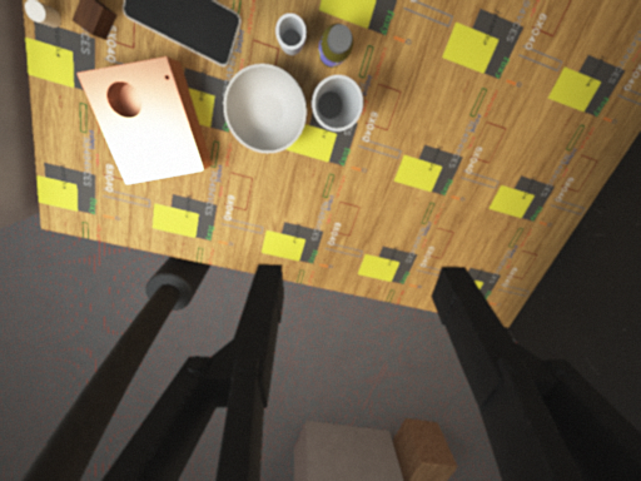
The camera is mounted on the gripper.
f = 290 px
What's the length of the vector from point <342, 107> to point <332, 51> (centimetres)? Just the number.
10
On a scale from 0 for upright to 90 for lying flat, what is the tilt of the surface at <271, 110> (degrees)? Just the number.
90
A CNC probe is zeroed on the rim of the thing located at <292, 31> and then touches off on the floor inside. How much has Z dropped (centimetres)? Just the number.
6
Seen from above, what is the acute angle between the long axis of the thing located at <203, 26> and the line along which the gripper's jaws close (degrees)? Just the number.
24
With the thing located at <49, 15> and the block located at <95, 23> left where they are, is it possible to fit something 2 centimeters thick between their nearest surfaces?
Yep.
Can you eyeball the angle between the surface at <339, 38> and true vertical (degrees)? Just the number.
90
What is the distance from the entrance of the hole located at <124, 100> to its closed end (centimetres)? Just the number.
3
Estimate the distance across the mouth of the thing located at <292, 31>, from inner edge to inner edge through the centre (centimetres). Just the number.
3
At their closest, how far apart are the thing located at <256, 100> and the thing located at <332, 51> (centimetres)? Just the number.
5
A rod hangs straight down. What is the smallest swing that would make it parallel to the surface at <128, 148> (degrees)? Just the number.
90
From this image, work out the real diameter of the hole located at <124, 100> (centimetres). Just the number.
5
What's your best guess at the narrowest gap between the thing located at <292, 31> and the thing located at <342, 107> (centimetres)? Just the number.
6
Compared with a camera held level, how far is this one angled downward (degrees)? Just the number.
66
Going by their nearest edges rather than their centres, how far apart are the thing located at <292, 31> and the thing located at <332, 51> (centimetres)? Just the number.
2
